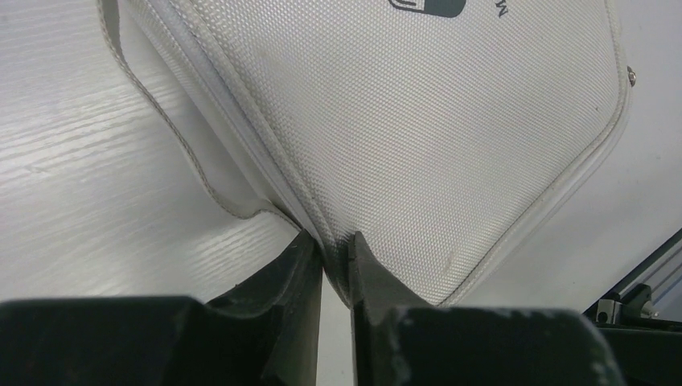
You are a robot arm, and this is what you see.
| the point at (531, 185) distance from lens | 0.188 metres |
| the point at (523, 39) camera depth | 0.172 metres |
| camera proximity the point at (415, 240) vs the point at (573, 237) | The point at (415, 240) |
| shallower of the point at (136, 274) and the point at (277, 126) | The point at (277, 126) |
| the point at (84, 145) depth from viewpoint | 0.175 metres |
